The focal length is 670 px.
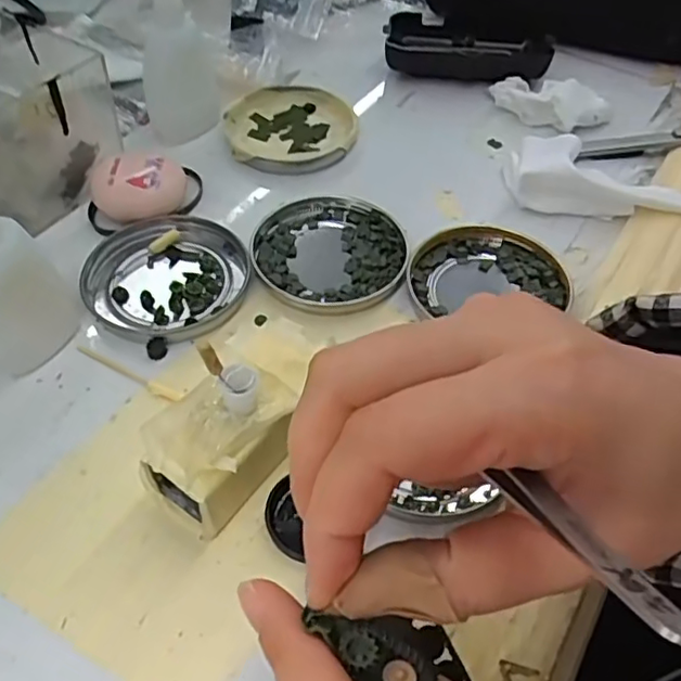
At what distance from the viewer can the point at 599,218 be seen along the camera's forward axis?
373 mm

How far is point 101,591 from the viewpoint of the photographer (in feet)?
0.78

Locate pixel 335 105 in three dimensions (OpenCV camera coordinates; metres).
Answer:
(-0.003, -0.150, 0.426)

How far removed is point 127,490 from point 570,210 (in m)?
0.27

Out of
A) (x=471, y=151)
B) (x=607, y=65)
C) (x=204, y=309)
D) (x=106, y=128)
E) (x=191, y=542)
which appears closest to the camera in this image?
(x=191, y=542)

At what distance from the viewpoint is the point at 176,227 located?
0.35 m

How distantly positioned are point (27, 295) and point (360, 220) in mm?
171

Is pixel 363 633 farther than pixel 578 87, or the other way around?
pixel 578 87

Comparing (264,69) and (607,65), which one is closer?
(264,69)

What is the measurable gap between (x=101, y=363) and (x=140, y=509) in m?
0.08

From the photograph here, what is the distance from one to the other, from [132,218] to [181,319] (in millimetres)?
72

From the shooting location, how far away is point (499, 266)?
34.7 centimetres

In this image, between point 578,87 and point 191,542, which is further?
point 578,87

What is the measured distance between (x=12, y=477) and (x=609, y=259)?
300 millimetres

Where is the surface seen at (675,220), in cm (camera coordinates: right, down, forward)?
(18.3, -6.5, 36.4)

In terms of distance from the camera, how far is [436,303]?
1.078 feet

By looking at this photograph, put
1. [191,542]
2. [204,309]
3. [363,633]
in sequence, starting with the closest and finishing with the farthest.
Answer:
[363,633] < [191,542] < [204,309]

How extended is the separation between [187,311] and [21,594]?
13.9 cm

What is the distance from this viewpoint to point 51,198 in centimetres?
35.4

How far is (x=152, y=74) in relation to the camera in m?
0.39

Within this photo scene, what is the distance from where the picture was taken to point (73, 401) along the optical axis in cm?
29.0

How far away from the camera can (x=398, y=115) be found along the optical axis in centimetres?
43.9

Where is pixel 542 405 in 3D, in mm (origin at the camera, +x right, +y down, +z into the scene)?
(41, 13, 135)
